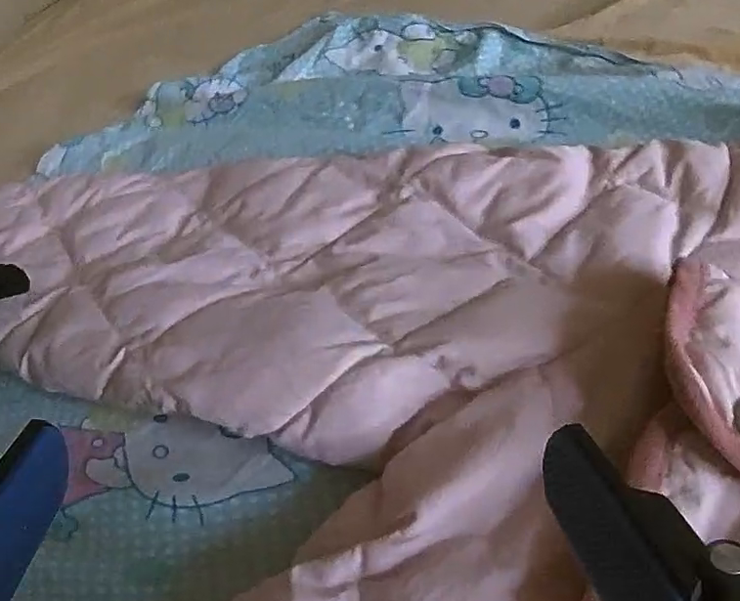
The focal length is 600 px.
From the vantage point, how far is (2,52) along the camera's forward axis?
2.432ft

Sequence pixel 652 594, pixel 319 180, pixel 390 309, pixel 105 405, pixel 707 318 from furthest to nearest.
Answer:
pixel 319 180 > pixel 105 405 > pixel 390 309 > pixel 707 318 > pixel 652 594

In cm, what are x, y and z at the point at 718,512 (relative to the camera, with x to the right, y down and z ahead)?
(10.8, 6.6, 15.4)

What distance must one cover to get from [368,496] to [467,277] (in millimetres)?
96

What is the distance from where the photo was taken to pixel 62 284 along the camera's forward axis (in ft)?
0.951

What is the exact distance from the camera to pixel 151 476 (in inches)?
9.45

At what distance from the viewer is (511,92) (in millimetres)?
358

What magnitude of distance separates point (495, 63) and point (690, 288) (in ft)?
0.988

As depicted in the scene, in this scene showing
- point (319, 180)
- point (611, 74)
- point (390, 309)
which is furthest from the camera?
point (611, 74)

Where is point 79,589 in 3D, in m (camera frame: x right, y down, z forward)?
(-0.114, 0.121, 0.204)

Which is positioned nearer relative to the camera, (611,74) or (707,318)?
(707,318)

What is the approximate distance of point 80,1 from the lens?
2.690 feet

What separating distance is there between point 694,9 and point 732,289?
16.27 inches

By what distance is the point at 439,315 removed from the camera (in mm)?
231

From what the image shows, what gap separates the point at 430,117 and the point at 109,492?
0.285 meters

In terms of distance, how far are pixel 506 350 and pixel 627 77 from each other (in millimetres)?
233

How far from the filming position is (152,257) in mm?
289

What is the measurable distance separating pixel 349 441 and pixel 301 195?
0.138 m

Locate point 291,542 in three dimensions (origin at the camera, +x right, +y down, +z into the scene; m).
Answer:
(-0.028, 0.091, 0.212)

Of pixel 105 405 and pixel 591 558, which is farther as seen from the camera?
pixel 105 405

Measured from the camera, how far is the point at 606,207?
10.13 inches

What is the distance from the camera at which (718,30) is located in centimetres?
42.3

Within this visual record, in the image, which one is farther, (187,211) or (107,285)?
(187,211)
